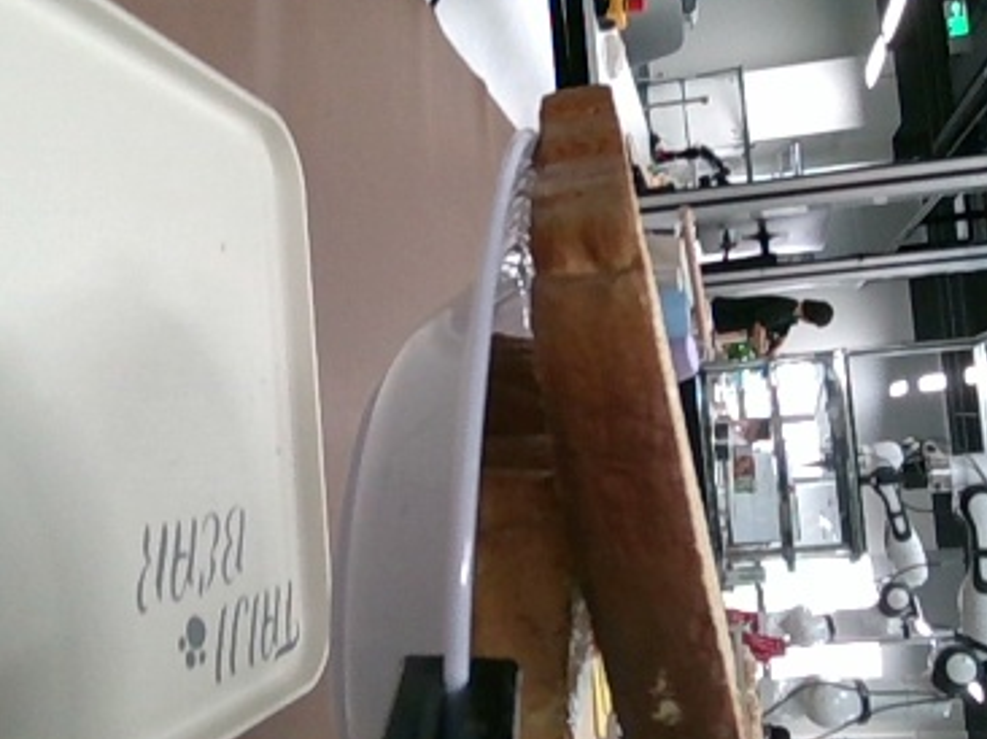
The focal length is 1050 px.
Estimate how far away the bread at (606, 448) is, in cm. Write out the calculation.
Real size: about 2.0 cm
Edges: (557, 460), (683, 432)
Size in pixels = sqrt((683 - 557)^2 + (460 - 432)^2) = 129 px
Distance = focal length * real size / size in pixels = 1050 * 2.0 / 129 = 16.3 cm
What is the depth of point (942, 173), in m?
1.306
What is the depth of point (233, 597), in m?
0.426
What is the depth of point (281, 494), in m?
0.481
